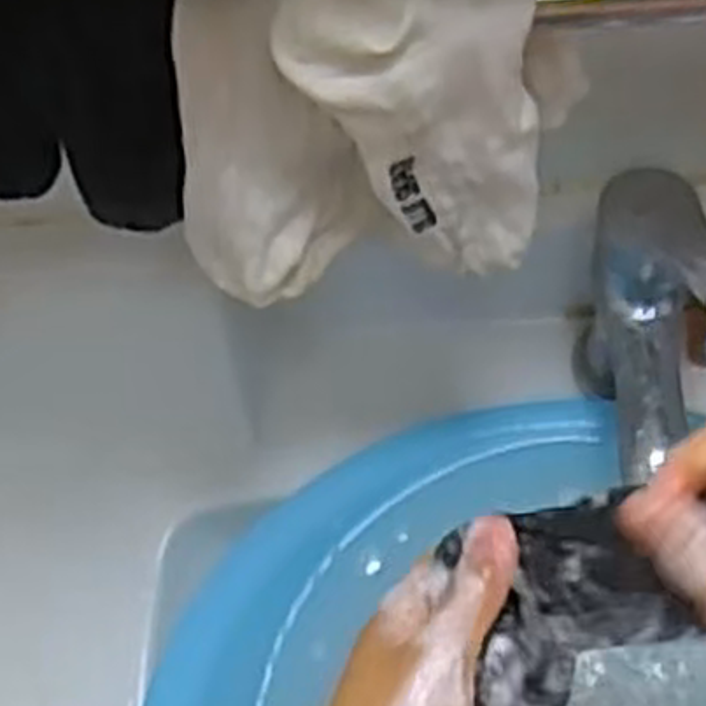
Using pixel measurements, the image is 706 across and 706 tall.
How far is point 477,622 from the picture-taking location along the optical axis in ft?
1.36

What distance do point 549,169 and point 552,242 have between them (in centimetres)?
3.9

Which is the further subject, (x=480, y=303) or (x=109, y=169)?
(x=480, y=303)

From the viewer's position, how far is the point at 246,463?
2.204 ft

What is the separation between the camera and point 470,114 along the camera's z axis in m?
0.42

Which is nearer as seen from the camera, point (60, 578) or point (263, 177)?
point (263, 177)

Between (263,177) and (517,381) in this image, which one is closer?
(263,177)

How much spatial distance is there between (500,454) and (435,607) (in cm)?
22.4

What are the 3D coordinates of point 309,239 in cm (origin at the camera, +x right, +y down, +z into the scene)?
(-1.5, -4.1, 46.6)

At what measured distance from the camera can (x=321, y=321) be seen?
2.193ft

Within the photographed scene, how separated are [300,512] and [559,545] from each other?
0.23 meters

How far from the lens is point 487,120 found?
0.42 m

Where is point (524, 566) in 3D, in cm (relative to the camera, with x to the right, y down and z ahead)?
(5.5, 6.9, 41.8)

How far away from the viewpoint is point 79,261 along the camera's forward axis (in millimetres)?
661

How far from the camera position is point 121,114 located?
16.38 inches

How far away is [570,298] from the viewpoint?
2.181ft

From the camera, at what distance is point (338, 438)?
675mm

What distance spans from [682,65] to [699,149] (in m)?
0.04

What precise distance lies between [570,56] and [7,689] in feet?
1.33

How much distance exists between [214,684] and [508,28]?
1.059ft

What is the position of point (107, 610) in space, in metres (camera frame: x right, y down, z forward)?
(-0.119, 0.126, 0.657)
